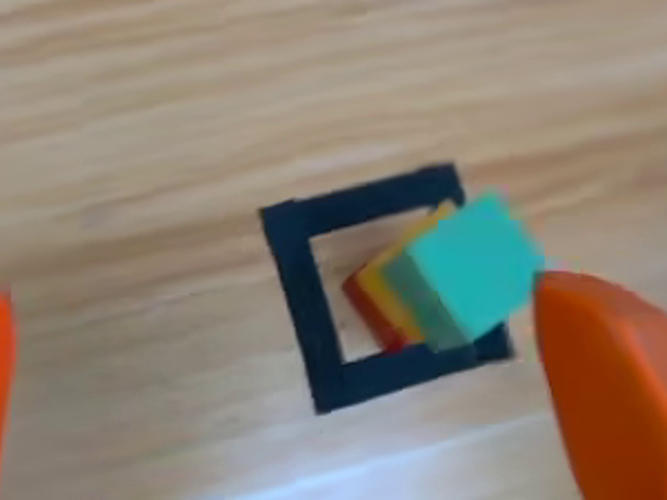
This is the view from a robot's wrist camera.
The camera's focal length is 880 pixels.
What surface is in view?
It is a light surface with a wood grain.

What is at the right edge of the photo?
An orange gripper finger

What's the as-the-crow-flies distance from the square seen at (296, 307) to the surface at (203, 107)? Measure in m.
0.111 m

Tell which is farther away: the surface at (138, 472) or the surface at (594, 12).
the surface at (594, 12)

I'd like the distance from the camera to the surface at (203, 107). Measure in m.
0.438 m

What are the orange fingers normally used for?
They are used for gripping and picking up objects.

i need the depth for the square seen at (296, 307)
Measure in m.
0.425 m

